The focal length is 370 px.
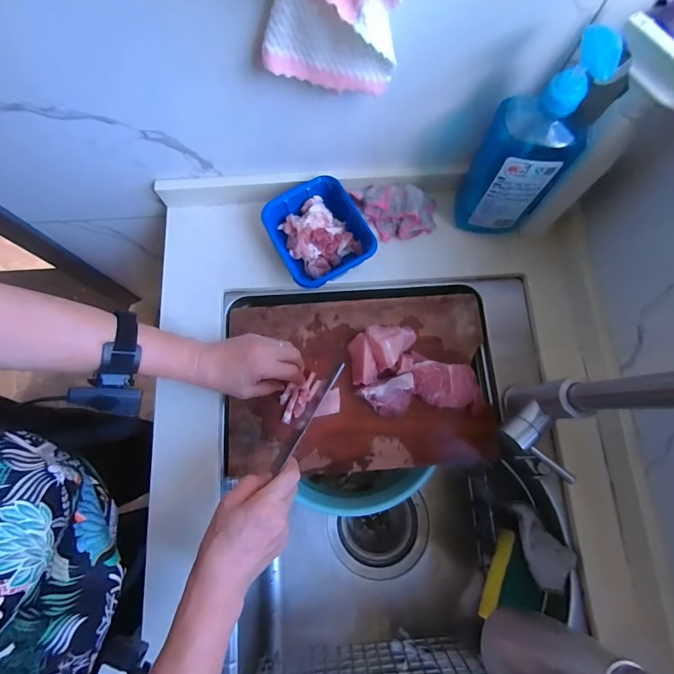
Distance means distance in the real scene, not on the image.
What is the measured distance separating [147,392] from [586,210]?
81.4 centimetres

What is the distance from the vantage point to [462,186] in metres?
0.55

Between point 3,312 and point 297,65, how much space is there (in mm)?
352

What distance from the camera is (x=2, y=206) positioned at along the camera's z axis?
0.57 m

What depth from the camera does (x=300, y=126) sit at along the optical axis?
463mm

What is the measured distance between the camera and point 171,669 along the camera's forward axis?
28.4cm

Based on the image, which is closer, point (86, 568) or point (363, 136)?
point (86, 568)

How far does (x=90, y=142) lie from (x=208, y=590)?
52.7cm

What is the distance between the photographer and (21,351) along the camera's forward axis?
32.7 cm

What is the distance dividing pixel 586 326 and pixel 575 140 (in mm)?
232

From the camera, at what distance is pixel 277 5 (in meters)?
0.31

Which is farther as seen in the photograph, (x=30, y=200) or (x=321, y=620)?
(x=321, y=620)

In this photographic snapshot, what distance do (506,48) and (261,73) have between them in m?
0.26

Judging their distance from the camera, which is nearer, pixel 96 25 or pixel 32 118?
pixel 96 25

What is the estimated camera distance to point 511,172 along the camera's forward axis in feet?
1.40

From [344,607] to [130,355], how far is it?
57.3 cm

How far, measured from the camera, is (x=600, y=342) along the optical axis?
0.47 m

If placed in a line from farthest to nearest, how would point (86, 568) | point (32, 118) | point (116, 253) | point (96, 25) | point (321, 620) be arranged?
point (116, 253) > point (321, 620) > point (32, 118) > point (96, 25) > point (86, 568)

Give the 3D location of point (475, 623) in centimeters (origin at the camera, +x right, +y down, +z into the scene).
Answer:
(22.7, 46.9, 59.7)

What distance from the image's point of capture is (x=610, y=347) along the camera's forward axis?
0.46 metres

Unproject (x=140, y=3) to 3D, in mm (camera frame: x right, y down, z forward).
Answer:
(-175, -297, 326)

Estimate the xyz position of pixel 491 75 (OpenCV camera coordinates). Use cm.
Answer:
(17.2, -29.0, 40.5)

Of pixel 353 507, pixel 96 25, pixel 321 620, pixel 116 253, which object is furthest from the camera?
pixel 116 253
